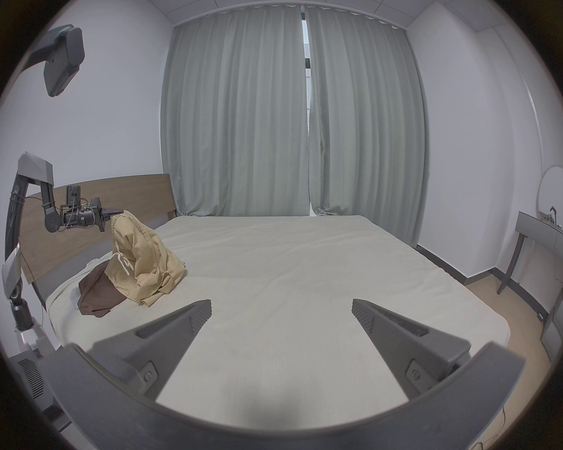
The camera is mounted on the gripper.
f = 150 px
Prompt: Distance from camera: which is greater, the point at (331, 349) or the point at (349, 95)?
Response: The point at (349, 95), by depth.

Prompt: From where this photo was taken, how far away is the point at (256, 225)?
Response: 46.4 inches or so.

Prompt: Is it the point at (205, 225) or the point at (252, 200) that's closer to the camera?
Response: The closer one is the point at (205, 225).

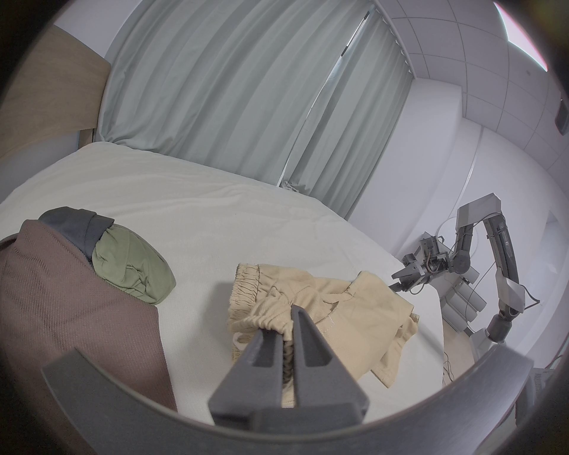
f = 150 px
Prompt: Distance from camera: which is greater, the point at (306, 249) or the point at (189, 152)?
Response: The point at (189, 152), by depth.

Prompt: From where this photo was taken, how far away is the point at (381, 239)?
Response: 78.2 inches or so.

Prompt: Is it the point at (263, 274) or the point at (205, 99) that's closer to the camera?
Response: The closer one is the point at (263, 274).

